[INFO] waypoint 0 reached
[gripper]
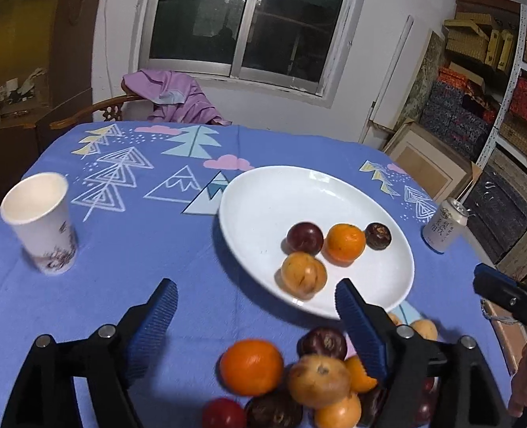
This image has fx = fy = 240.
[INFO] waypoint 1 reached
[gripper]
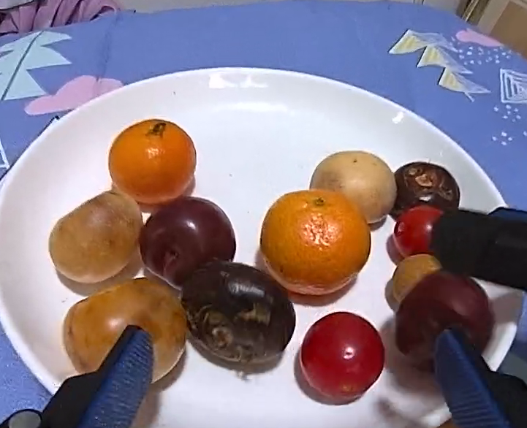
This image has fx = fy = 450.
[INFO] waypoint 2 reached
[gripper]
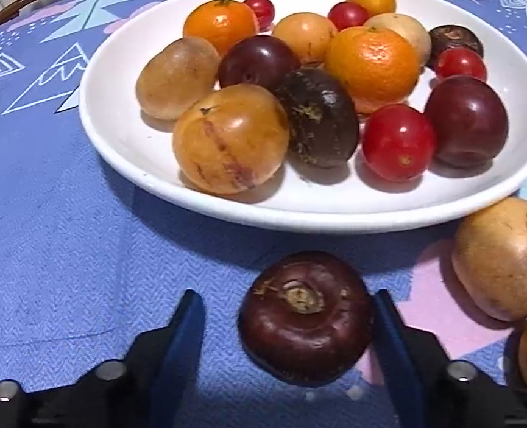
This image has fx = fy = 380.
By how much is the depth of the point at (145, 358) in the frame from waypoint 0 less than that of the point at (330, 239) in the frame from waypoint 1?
10.8 cm

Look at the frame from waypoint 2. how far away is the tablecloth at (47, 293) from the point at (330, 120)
13.3 cm

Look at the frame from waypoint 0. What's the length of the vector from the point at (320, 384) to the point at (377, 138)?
168.2 cm

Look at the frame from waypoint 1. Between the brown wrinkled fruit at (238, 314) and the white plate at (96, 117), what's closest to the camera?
the brown wrinkled fruit

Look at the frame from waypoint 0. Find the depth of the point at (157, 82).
86.2 cm

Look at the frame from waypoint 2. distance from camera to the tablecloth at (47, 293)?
13.7 cm

